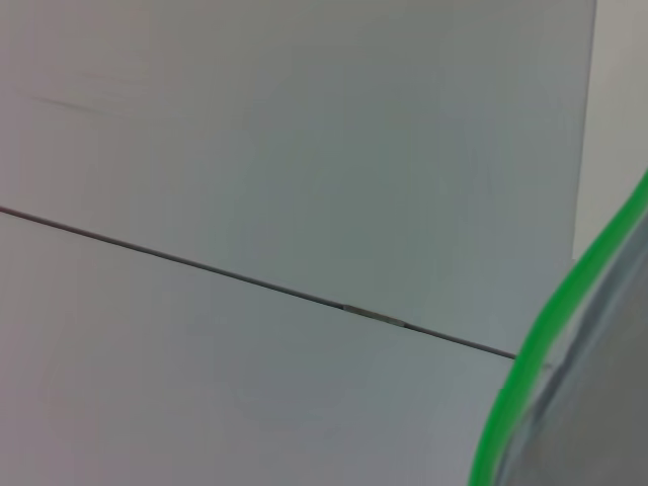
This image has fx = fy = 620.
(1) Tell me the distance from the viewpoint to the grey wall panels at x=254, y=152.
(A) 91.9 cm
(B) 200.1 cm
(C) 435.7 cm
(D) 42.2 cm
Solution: (D)
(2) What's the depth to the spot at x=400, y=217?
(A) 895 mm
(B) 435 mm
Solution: (B)
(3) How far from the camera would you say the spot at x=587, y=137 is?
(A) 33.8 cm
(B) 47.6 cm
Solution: (B)
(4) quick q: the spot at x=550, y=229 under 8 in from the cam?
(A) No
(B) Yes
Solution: (A)
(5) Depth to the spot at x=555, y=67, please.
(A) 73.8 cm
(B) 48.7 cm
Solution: (B)
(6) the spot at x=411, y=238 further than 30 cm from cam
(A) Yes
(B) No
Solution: (A)
